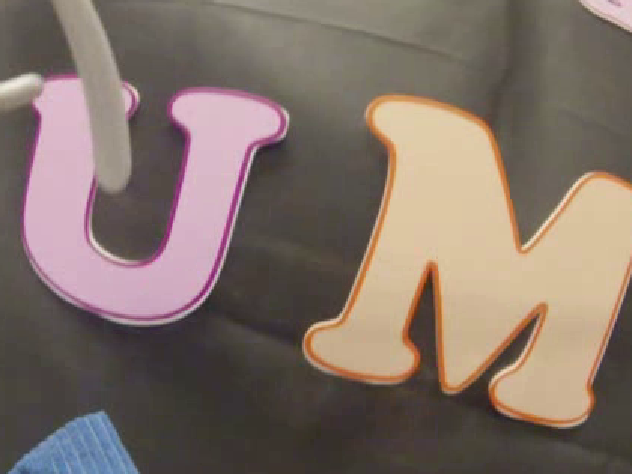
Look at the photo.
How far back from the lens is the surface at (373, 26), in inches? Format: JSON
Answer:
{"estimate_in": 19.1}
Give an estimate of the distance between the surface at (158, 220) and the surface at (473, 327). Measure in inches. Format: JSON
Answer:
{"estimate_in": 12.8}
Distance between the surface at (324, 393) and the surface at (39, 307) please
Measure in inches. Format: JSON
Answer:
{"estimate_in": 12.4}
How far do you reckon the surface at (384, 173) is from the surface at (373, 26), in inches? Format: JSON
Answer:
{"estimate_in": 7.8}
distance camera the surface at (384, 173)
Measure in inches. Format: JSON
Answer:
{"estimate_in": 17.7}
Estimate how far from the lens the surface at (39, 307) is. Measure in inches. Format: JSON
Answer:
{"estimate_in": 17.3}
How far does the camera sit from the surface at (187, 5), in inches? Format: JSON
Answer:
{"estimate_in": 19.4}
